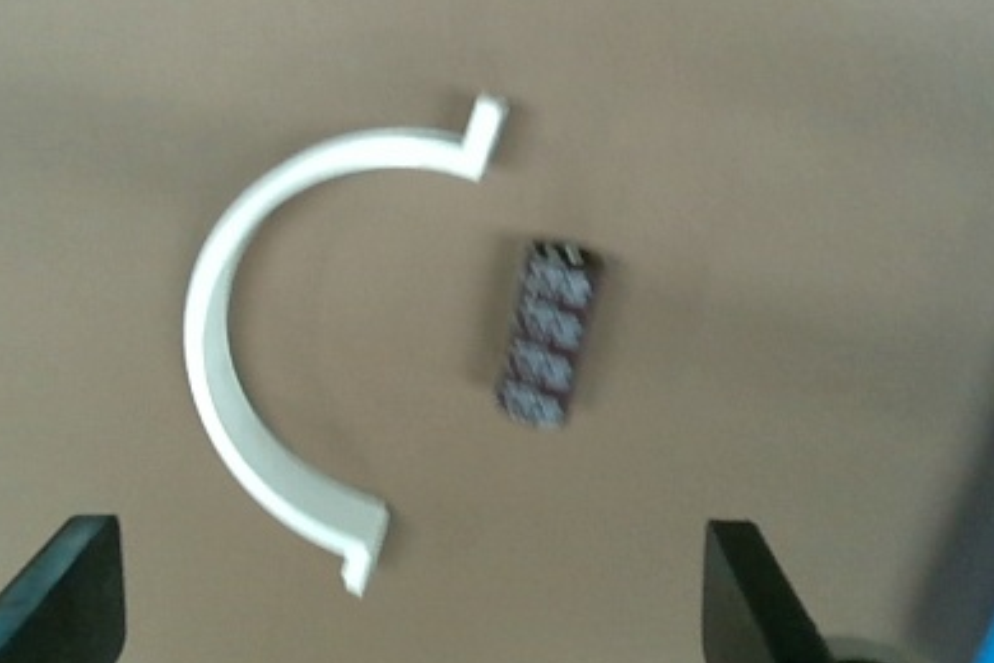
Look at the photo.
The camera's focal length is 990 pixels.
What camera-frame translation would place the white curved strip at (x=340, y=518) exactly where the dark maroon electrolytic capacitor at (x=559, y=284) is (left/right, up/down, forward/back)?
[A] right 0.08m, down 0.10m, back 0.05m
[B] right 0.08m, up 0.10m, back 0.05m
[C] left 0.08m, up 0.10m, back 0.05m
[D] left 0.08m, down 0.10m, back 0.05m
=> [B] right 0.08m, up 0.10m, back 0.05m
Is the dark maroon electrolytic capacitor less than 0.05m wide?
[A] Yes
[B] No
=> [A] Yes
